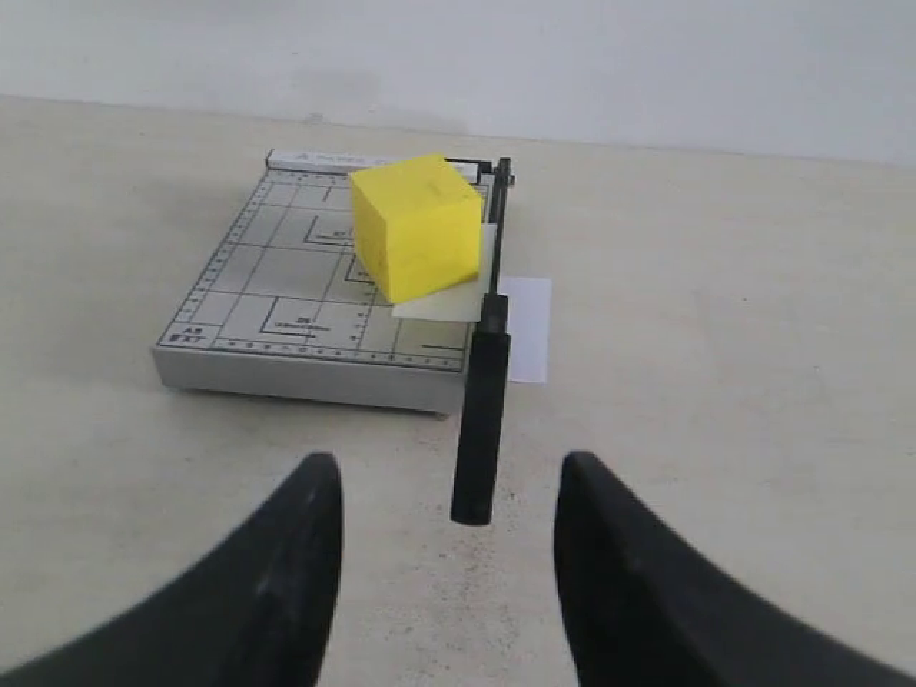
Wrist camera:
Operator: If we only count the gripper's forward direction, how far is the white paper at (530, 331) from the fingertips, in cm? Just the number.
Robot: 33.1
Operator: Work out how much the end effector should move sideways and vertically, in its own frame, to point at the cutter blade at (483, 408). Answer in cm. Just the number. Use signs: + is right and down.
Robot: (1.5, 8.3)
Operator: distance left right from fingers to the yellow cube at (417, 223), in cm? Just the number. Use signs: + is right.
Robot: -1.8
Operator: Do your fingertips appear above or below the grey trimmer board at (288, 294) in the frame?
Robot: below
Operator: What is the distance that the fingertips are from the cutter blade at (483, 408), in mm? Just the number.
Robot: 206
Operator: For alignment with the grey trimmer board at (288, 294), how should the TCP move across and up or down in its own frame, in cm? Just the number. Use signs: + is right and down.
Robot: (-9.9, 6.8)
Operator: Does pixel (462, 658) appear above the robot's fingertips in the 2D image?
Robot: no
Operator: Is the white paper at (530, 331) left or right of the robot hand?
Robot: right
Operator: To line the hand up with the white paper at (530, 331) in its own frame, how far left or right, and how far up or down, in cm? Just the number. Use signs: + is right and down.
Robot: (5.3, 10.2)
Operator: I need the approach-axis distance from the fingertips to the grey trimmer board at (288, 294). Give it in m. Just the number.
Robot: 0.309
